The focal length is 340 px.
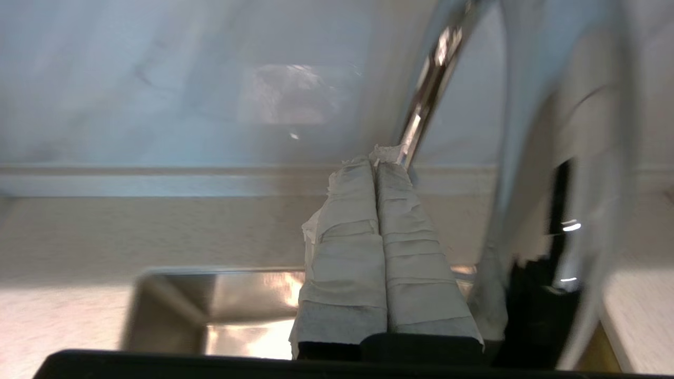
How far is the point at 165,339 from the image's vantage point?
41.0 centimetres

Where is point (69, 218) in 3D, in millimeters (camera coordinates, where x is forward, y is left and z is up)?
(388, 310, -33)

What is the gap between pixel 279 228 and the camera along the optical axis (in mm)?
403

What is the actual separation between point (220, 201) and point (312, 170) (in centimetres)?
12.1

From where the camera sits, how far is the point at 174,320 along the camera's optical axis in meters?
0.418

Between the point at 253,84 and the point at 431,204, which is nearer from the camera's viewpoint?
the point at 253,84

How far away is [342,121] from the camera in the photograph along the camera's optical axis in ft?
1.083

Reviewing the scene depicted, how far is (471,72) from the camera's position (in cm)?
28.5

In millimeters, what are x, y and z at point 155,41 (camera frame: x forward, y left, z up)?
(245, 134, 108)

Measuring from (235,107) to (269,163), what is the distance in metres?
0.088

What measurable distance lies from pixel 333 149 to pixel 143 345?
29.6 cm

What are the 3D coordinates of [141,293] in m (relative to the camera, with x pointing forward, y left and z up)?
(0.362, 0.212, -0.112)

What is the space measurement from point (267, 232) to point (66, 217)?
0.232m

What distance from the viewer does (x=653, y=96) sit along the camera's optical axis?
321 millimetres

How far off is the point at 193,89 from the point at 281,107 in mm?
75

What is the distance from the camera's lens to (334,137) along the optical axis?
35.0 cm

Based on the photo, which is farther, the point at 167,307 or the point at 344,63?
the point at 167,307

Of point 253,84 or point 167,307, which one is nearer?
point 253,84

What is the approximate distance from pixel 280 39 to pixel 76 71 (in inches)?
6.38

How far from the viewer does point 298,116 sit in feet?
1.054

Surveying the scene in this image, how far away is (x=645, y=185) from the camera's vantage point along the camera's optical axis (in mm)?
467
